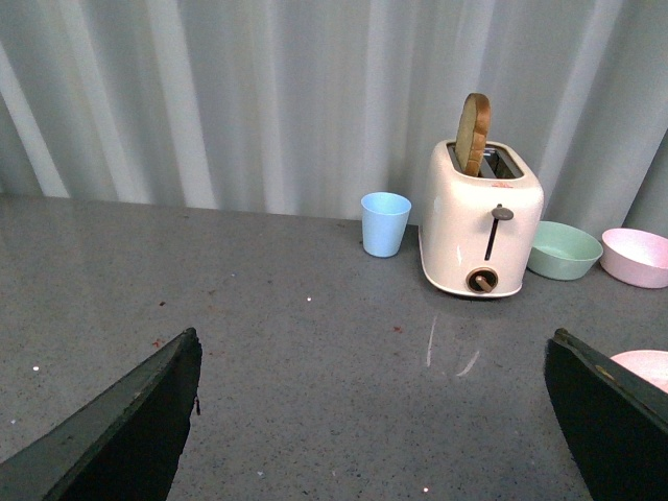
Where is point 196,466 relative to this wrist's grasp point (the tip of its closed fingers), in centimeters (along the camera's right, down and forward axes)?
(-12.8, 16.2, 25.9)

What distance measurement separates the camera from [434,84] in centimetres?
65.1

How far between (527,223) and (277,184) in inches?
16.78

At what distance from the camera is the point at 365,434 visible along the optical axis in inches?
15.45

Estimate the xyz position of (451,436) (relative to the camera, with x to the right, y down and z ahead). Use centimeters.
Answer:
(11.2, 17.1, 39.4)

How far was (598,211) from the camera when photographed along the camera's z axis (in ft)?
2.361

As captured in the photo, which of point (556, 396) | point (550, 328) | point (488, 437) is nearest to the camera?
point (556, 396)

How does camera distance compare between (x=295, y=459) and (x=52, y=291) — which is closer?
(x=295, y=459)

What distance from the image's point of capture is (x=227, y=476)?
1.160ft

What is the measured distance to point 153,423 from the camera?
0.077 metres

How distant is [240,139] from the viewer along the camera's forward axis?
72.7 centimetres

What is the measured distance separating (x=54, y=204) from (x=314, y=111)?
54.4 centimetres

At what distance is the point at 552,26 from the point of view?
596 millimetres

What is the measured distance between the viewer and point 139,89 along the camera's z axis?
69.3 cm

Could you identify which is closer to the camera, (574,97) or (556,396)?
(556,396)

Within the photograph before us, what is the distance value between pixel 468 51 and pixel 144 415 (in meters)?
0.667

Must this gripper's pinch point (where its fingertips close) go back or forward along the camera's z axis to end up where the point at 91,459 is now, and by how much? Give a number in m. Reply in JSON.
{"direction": "back", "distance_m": 0.041}

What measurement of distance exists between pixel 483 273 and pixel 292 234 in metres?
0.331

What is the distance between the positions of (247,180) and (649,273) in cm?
67.1

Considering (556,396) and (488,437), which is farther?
(488,437)

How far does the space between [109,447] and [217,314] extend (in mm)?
486

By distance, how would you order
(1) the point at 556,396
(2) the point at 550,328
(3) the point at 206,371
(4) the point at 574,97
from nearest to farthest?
(1) the point at 556,396
(3) the point at 206,371
(2) the point at 550,328
(4) the point at 574,97

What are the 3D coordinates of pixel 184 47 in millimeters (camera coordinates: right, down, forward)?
(-227, -317, 626)

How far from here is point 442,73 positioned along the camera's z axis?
63.9 cm

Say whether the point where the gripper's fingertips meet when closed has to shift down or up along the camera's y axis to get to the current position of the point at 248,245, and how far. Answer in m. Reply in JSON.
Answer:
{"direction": "up", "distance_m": 0.039}

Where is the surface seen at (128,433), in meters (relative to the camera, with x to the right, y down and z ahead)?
(-0.034, 0.030, 0.069)

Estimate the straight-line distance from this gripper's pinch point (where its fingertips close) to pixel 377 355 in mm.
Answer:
394
